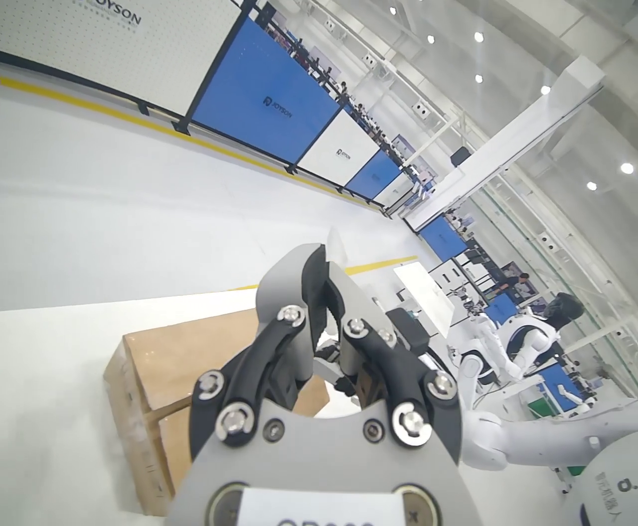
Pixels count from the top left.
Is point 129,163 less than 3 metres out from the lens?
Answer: Yep.
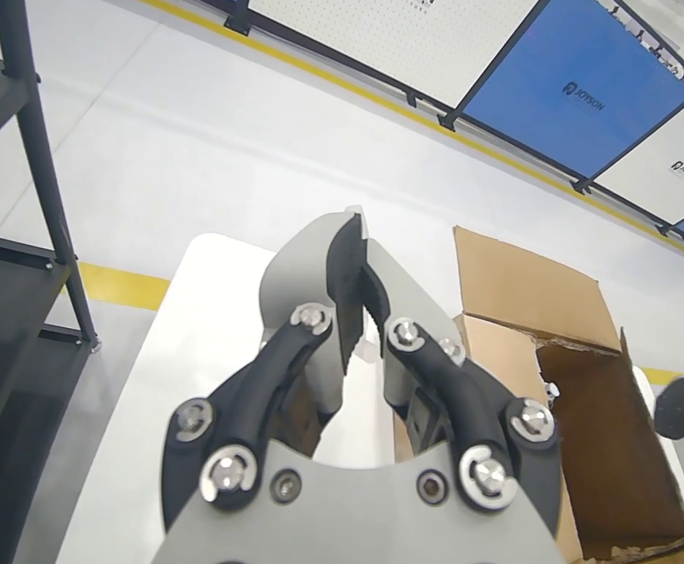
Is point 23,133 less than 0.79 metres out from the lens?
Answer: Yep.
